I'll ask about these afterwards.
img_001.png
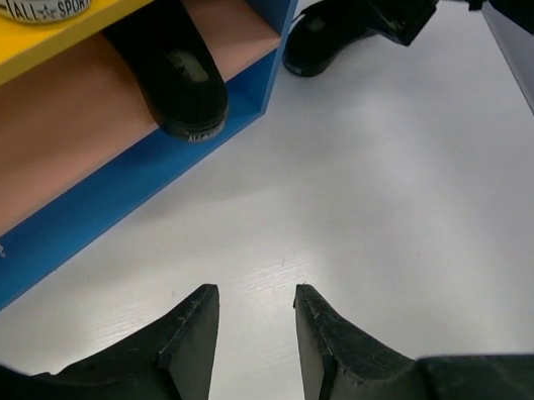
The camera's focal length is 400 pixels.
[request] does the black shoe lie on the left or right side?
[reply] left
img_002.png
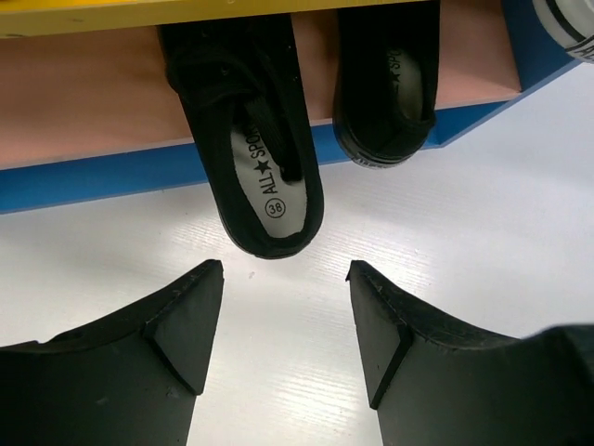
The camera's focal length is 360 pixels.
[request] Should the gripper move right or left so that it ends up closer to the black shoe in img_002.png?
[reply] right
